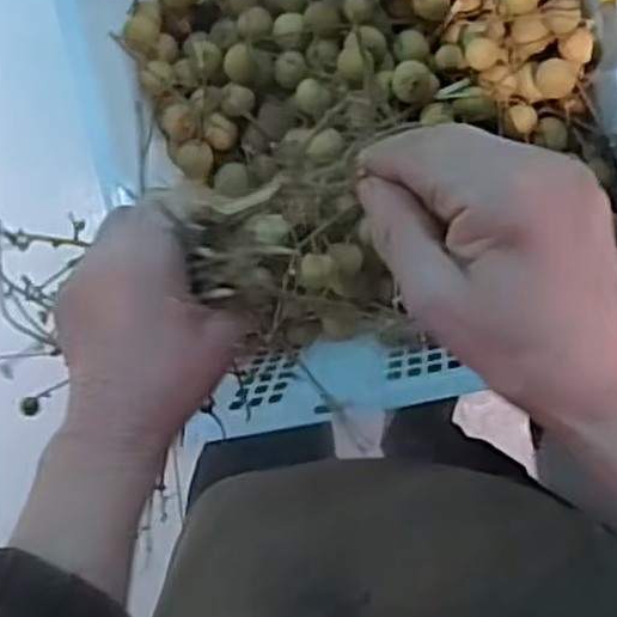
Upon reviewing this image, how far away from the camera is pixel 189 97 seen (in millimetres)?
657

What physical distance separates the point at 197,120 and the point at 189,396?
28.9 centimetres

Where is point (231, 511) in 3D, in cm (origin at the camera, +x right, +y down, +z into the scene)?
(-5.6, 14.8, 71.5)

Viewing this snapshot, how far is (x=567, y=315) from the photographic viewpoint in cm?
29.0

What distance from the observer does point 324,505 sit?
0.686 metres

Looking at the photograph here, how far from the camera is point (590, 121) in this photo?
2.055 feet

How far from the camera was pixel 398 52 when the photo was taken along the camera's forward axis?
62.2 cm

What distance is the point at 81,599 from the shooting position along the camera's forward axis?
0.384 metres

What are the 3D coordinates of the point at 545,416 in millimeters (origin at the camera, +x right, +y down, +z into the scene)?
(76, 34, 298)

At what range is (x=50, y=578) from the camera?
38.2 centimetres

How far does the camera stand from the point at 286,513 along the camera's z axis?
69.6 cm

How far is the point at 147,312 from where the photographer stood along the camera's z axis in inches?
15.97

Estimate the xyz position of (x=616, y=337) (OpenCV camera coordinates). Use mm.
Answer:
(99, 9, 296)
